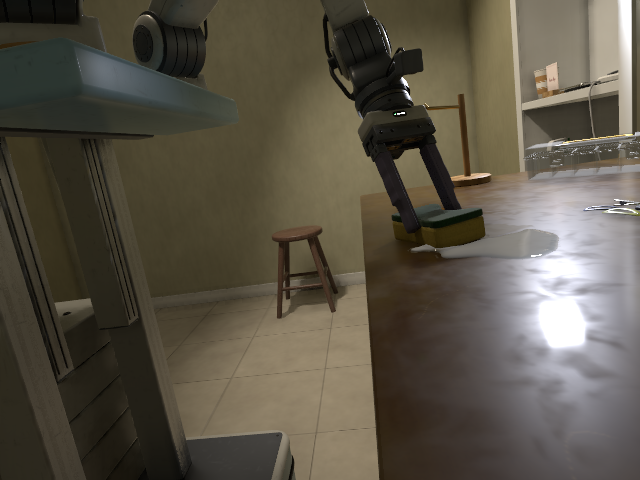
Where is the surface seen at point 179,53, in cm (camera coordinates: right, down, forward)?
(-25.0, -33.2, 76.0)

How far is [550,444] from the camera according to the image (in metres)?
0.16

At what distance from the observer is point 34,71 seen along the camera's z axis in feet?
1.23

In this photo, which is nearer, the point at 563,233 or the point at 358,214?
the point at 563,233

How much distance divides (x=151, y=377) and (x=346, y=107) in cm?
203.0

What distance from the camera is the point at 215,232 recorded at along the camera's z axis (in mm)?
2766

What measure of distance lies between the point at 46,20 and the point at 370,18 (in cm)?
36.3

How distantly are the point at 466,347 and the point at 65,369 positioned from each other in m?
0.62

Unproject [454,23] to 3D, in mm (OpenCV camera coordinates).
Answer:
(751, -1209, 2387)

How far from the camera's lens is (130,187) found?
9.015 ft

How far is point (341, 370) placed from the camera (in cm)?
172.4

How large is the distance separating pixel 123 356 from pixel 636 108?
4.377 ft

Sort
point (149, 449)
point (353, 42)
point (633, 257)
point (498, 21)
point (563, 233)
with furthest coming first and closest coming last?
point (498, 21) → point (149, 449) → point (353, 42) → point (563, 233) → point (633, 257)

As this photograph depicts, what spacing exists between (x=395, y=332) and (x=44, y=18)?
0.48 m

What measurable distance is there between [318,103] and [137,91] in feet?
7.12

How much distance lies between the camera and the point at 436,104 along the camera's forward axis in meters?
2.49

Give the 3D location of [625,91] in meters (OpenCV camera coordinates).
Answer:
(0.774, -0.376, 1.084)

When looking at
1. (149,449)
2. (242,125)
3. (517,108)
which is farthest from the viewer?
(242,125)

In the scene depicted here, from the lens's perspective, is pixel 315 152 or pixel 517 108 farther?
pixel 315 152

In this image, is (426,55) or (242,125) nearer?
(426,55)

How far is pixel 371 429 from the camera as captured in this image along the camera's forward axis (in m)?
1.34

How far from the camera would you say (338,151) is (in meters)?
2.59

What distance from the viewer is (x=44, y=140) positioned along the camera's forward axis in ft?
2.88
